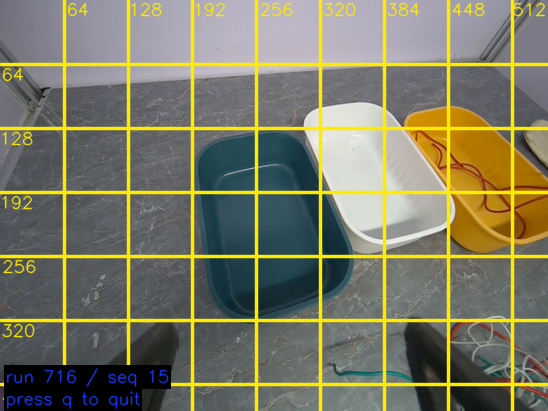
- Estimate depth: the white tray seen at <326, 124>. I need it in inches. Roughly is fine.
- 16 inches
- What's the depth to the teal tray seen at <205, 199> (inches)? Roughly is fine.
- 13 inches
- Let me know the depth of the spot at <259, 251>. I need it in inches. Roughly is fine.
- 13 inches
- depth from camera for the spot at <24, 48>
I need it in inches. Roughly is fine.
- 18 inches
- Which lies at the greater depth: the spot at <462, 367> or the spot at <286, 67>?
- the spot at <286, 67>
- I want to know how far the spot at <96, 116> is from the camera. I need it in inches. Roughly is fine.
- 18 inches
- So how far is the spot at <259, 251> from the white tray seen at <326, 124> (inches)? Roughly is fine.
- 10 inches
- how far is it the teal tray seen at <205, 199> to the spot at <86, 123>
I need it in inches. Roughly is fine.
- 13 inches
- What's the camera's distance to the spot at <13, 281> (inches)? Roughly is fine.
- 12 inches
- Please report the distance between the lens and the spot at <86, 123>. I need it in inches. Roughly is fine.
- 18 inches
